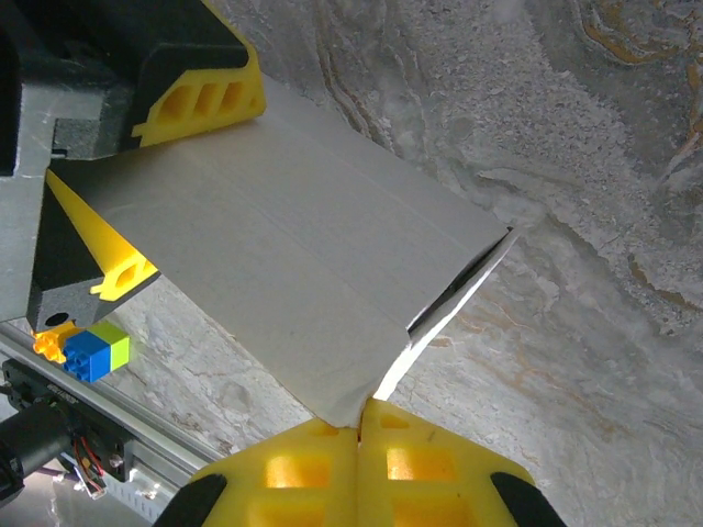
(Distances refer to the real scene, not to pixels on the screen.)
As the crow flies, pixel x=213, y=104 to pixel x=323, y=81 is 5.4 inches.
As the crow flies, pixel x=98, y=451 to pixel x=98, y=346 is 6.8 inches.
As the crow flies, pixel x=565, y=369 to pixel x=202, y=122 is 8.5 inches.
